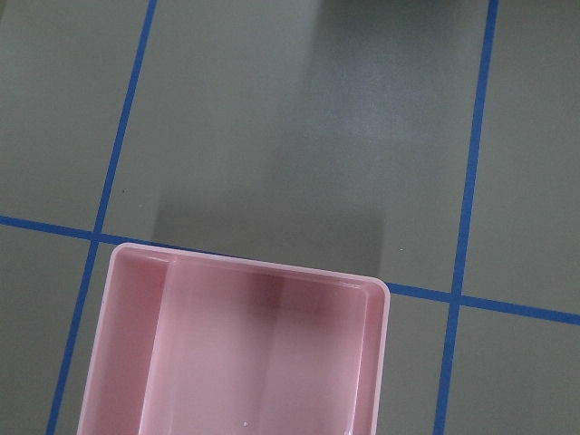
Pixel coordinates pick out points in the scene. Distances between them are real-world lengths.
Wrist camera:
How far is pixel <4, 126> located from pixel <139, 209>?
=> 21.6 cm.
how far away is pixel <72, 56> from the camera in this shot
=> 52.8 cm.
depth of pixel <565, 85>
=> 45.0 cm.
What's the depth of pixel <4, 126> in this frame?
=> 52.5 cm.
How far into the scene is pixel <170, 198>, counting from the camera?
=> 48.4 cm.
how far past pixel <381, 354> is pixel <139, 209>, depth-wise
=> 15.2 cm.
